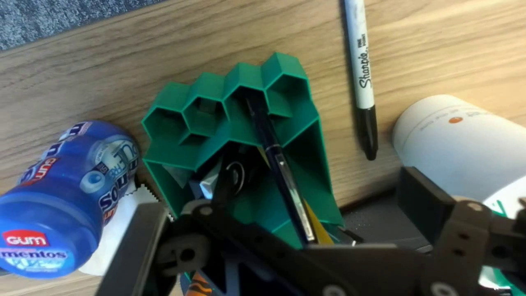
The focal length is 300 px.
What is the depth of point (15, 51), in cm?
19.6
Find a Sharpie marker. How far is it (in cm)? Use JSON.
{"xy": [362, 65], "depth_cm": 20.0}
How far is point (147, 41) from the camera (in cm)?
19.5
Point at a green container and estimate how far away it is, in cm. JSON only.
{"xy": [242, 80], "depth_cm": 17.4}
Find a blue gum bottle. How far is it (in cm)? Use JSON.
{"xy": [65, 197], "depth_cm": 15.4}
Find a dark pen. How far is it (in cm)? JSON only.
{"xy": [275, 147], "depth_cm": 16.0}
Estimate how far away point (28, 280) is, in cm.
31.5
